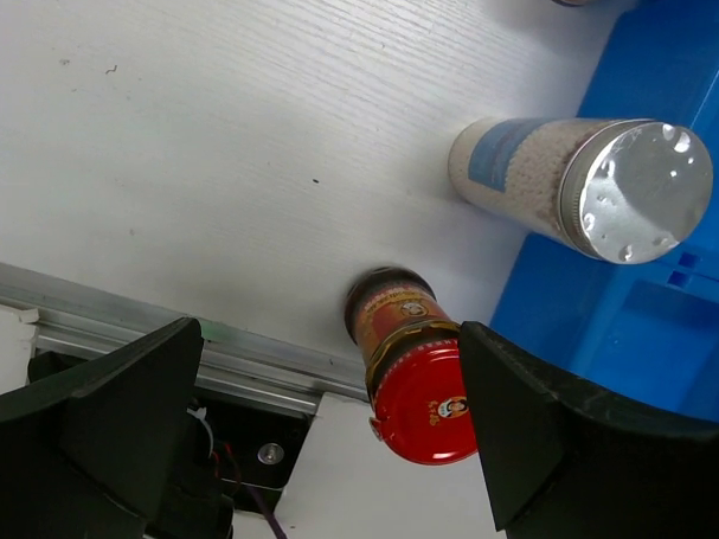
Prompt: From the camera's point of view, is the red-capped bottle near (x=415, y=374) or the metal rail near (x=128, y=321) farther away?
A: the metal rail B: the red-capped bottle
Response: A

Prompt: From the camera's point of view, is the spot at pixel (x=341, y=370) or the spot at pixel (x=180, y=59) farther away?
A: the spot at pixel (x=180, y=59) B: the spot at pixel (x=341, y=370)
Response: B

Prompt: Find the real distance, not the image one, between the spot at pixel (x=180, y=59) and the metal rail near (x=128, y=321).
A: 17.7 centimetres B: 34.2 centimetres
Response: A

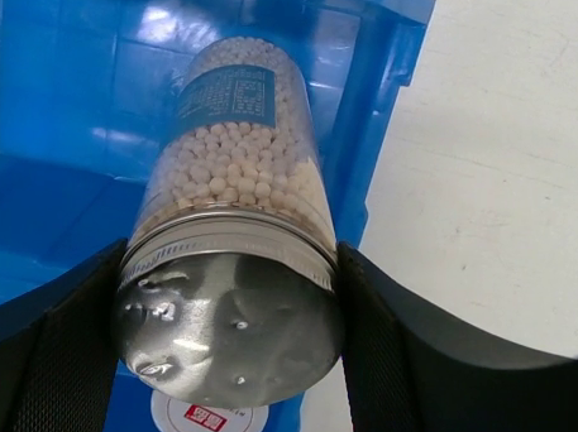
Prompt: From the camera's point of view, is the spot at pixel (x=558, y=293) or the spot at pixel (x=230, y=272) farther away?
A: the spot at pixel (x=558, y=293) B: the spot at pixel (x=230, y=272)
Response: A

Prompt: From the camera's point of view, is the spot at pixel (x=287, y=166) or the cap near (x=229, y=335) farther away?
A: the cap near (x=229, y=335) B: the spot at pixel (x=287, y=166)
Response: B

Prompt: Find the real distance, not the image one, between the cap near (x=229, y=335) and the spot at pixel (x=230, y=272). In centimeters, please.
Response: 1.6 centimetres

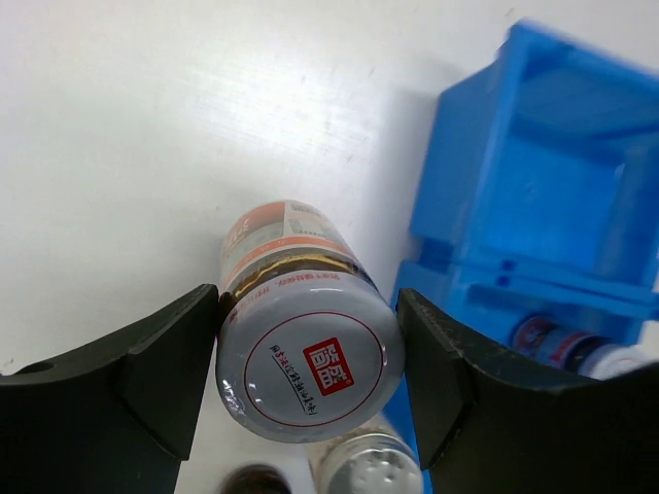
Prompt: From the camera's point of view, is the red-marked silver cap near (x=309, y=371) or the spot at pixel (x=49, y=208) farther away?
A: the red-marked silver cap near (x=309, y=371) B: the spot at pixel (x=49, y=208)
Response: B

Prompt: From the camera's point of view, is the spot at pixel (x=273, y=22) or the spot at pixel (x=522, y=334) farther away?
A: the spot at pixel (x=273, y=22) B: the spot at pixel (x=522, y=334)
Response: B

Prompt: Find the real distance, not the image one, between the spot at pixel (x=148, y=478) and the red-marked silver cap near (x=309, y=371).
A: 2.7 centimetres B: 5.0 centimetres C: 1.4 centimetres
Response: B

